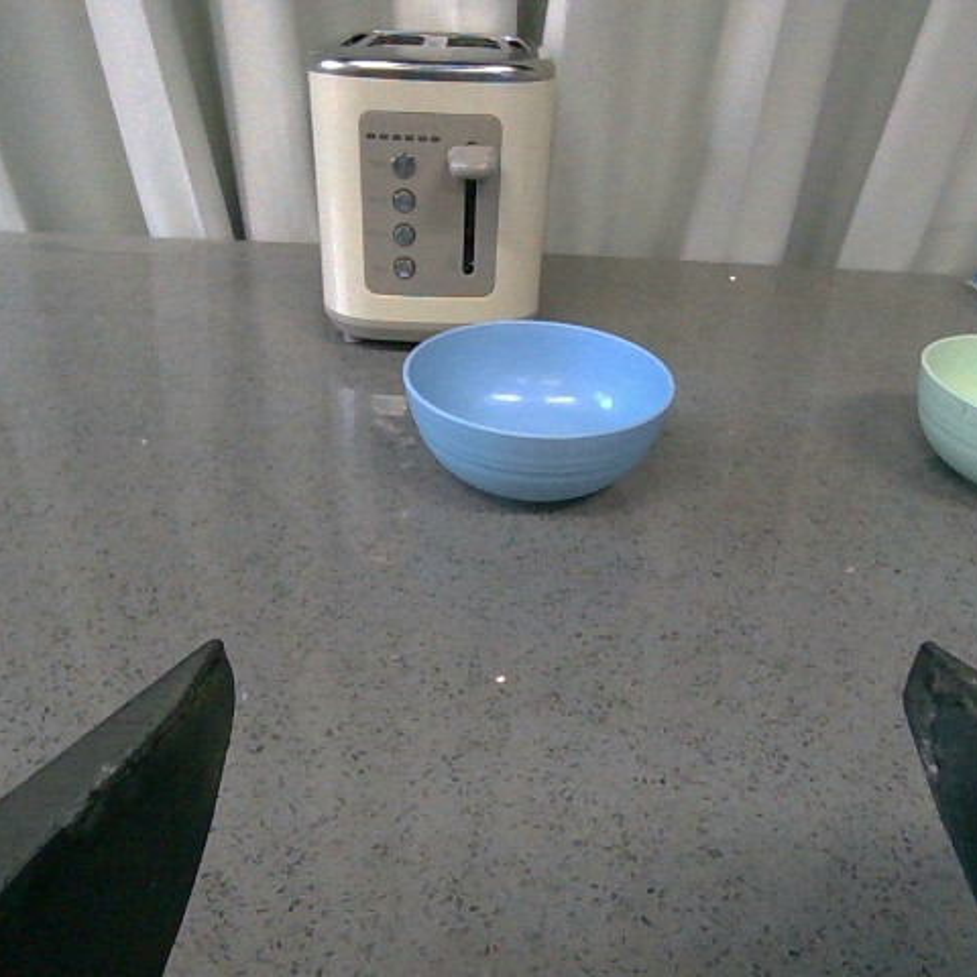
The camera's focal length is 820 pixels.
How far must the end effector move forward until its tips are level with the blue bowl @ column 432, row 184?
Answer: approximately 44.7cm
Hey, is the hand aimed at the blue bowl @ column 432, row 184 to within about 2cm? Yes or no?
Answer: no
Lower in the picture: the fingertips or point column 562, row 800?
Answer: point column 562, row 800
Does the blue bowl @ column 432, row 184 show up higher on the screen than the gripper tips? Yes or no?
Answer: yes
